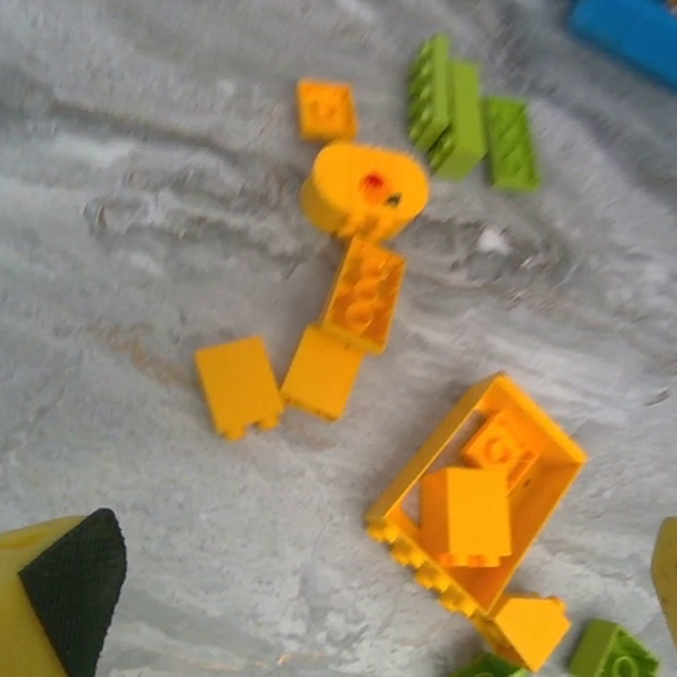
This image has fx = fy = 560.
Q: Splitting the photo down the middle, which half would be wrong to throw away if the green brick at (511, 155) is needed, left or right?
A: Right
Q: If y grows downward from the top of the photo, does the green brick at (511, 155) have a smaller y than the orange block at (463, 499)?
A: Yes
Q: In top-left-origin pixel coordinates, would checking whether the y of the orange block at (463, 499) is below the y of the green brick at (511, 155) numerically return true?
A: No
